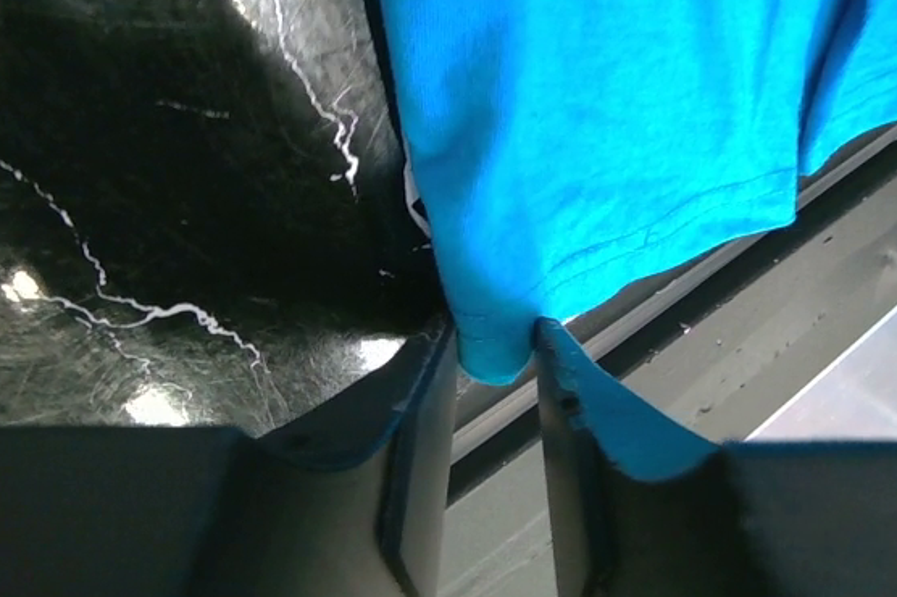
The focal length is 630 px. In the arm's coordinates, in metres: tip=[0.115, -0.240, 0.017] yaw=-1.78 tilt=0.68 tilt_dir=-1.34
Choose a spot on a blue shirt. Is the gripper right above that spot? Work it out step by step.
Blue shirt: pixel (639, 44)
Where the gripper would land: (496, 334)
Gap right in the image ~ 0.039 m
Gap up in the image ~ 0.061 m
Image right, in the arm's axes = (cos(yaw), sin(yaw)) = (cos(-1.78), sin(-1.78)) = (-0.208, -0.978)
Image up, in the arm's axes = (-sin(yaw), cos(yaw)) = (0.978, -0.208)
Move = gap right * image right + gap up * image up = 0.039 * (-0.208, -0.978) + 0.061 * (0.978, -0.208) = (0.052, -0.051) m
Goal = tip + move = (0.115, -0.240) + (0.052, -0.051) = (0.167, -0.291) m
Length of the move = sqrt(0.052**2 + (-0.051)**2) = 0.073 m
Lined up (within 0.02 m)? 0.073 >= 0.02, so no
